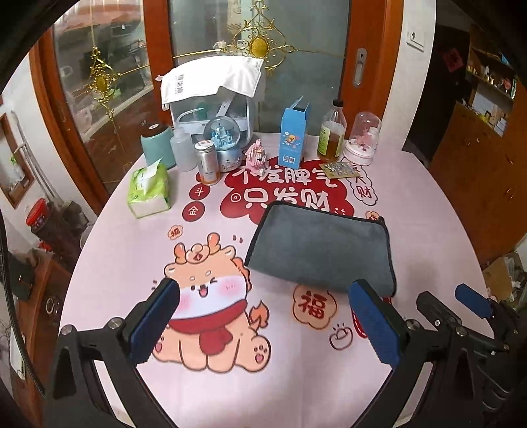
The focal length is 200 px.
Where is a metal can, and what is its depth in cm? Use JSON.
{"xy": [208, 161], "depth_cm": 46.1}
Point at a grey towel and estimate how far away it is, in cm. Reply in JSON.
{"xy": [321, 247], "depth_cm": 39.0}
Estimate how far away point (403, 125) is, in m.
0.624
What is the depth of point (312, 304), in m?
0.328
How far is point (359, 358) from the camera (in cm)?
25.9
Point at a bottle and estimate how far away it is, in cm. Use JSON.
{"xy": [331, 131], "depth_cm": 51.0}
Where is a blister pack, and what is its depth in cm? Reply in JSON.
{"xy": [341, 169], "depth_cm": 56.1}
